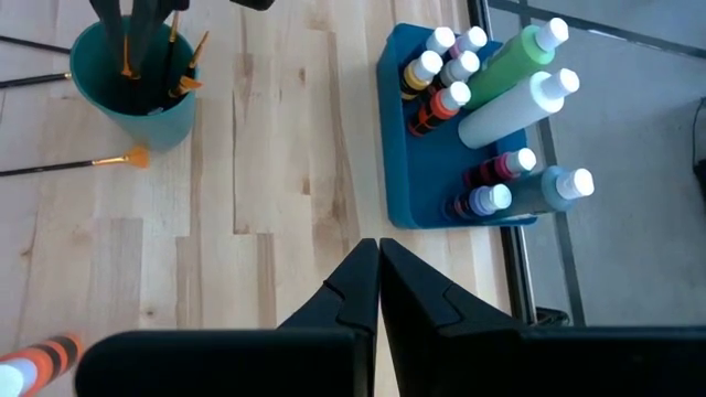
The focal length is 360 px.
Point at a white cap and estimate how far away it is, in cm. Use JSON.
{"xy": [575, 182], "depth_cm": 34.8}
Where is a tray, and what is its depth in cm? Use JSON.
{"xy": [427, 160], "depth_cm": 49.0}
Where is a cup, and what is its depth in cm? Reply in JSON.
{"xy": [128, 99], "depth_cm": 32.7}
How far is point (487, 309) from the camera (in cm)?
6.3
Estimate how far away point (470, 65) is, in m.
0.414
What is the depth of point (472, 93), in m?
0.495
